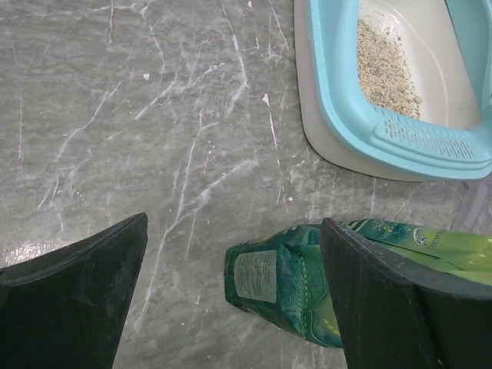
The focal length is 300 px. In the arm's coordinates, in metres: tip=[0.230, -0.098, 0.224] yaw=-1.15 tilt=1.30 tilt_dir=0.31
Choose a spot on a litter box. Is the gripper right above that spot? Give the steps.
Litter box: pixel (371, 140)
Where the gripper would land: (169, 270)
Gap right in the image ~ 0.214 m
Gap up in the image ~ 0.156 m
Image right, in the arm's axes = (cos(yaw), sin(yaw)) = (cos(-1.15), sin(-1.15)) = (0.408, -0.913)
Image up, in the arm's axes = (-sin(yaw), cos(yaw)) = (0.913, 0.408)
Move = gap right * image right + gap up * image up = 0.214 * (0.408, -0.913) + 0.156 * (0.913, 0.408) = (0.230, -0.132) m
Target = tip + move = (0.230, -0.098) + (0.230, -0.132) = (0.460, -0.230) m
Distance to move = sqrt(0.230**2 + (-0.132)**2) = 0.265 m
Lined up (within 0.02 m)? 0.265 >= 0.02, so no
